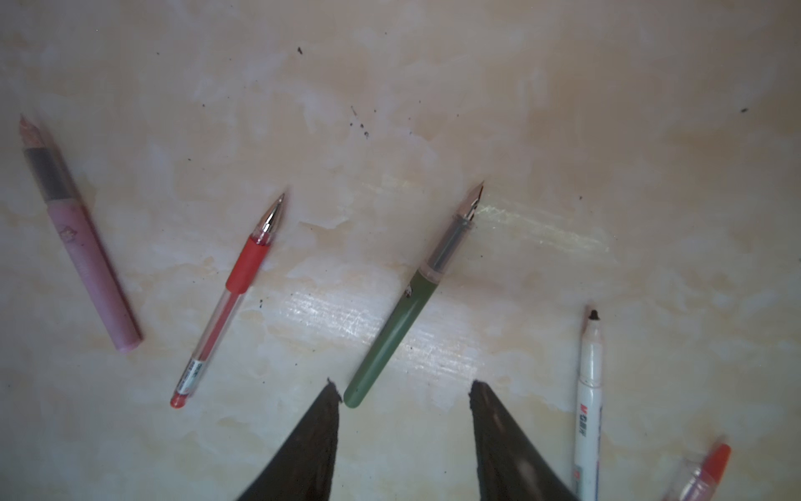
If something were placed exactly halfway between the red pen seen at (257, 246) and the lilac-pink pen seen at (98, 282), would it appear to the right of the red pen seen at (257, 246)?
no

Which is horizontally closer to the right edge of the image, the red pen seen at (257, 246) or the lilac-pink pen seen at (98, 282)?
the red pen

